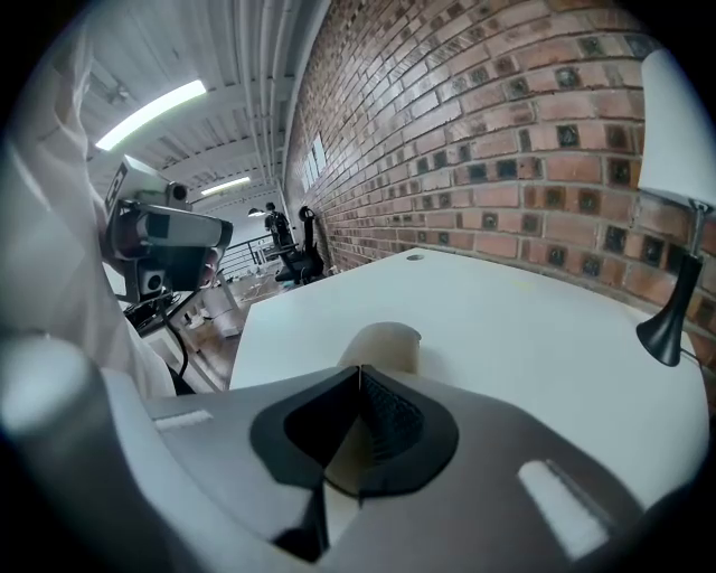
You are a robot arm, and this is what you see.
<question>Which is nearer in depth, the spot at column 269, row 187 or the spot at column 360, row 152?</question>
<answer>the spot at column 360, row 152</answer>
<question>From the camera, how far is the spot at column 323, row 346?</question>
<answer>0.243 metres</answer>
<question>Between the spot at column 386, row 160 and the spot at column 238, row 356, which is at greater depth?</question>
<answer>the spot at column 386, row 160</answer>
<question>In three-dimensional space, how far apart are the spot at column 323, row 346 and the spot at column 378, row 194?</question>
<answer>0.715 metres</answer>
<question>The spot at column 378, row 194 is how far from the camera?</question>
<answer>0.723 metres</answer>
